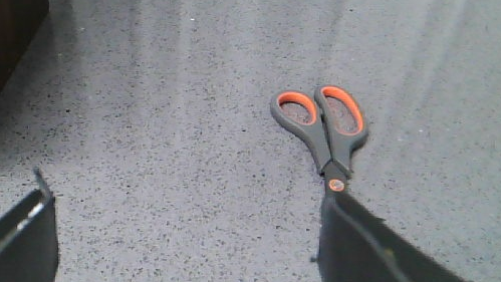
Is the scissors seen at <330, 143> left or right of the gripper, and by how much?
Right: 11.1 cm
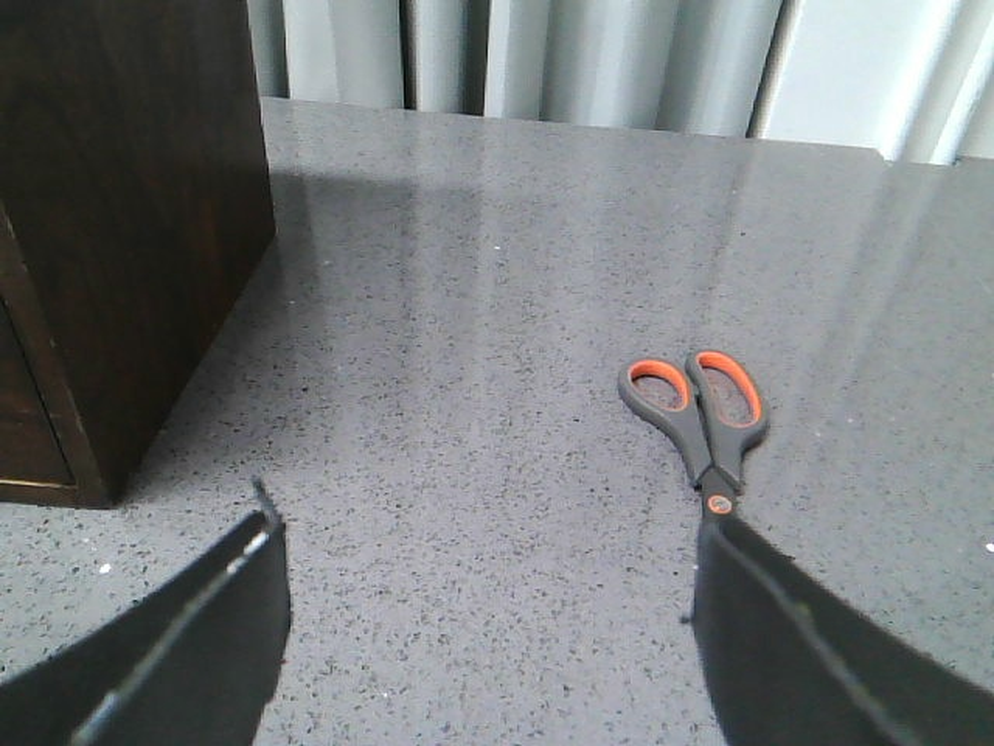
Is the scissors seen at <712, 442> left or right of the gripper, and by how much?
Right: 11.0 cm
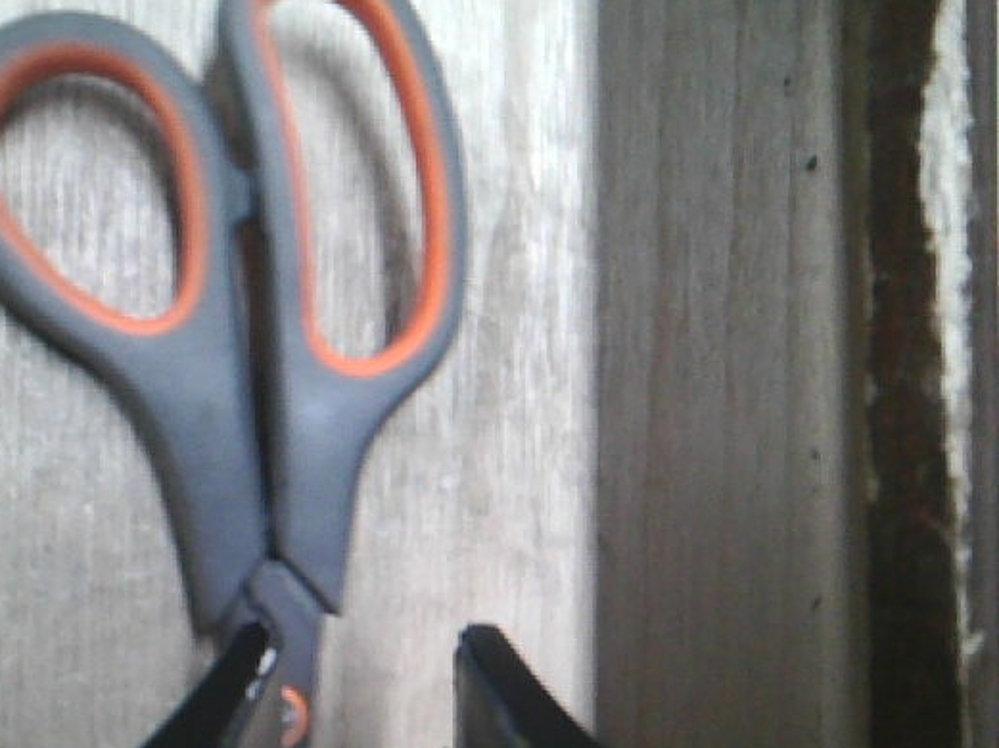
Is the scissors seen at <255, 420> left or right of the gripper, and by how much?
Left: 2.3 cm
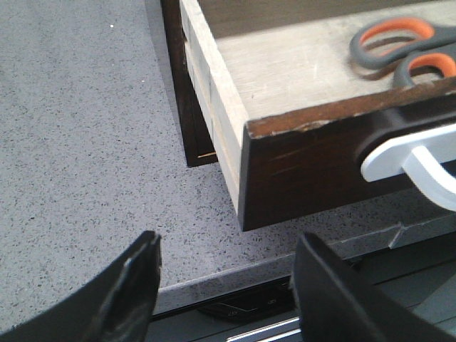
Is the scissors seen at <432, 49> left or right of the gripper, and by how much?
Right: 15.6 cm
